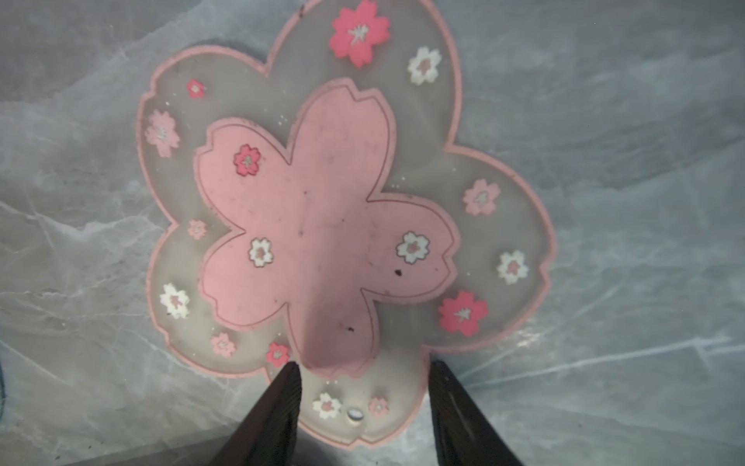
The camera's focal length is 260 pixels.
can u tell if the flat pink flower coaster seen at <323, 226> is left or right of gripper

Left.

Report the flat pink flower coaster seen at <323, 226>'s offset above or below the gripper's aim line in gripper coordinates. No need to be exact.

5 cm up.

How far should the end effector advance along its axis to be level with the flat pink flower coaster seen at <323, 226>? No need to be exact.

2 cm.

